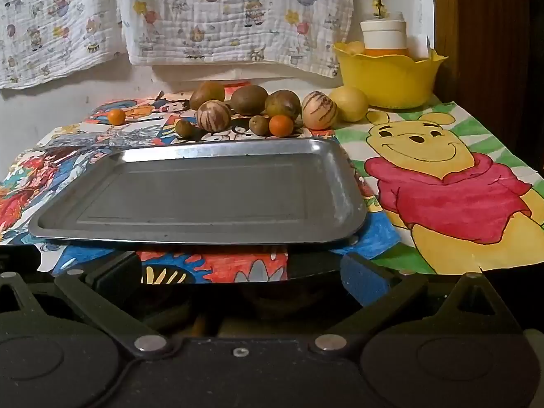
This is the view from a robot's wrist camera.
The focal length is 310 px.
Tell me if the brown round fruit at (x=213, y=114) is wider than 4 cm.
Yes.
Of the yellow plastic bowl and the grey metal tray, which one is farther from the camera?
yellow plastic bowl
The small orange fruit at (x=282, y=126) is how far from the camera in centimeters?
40.3
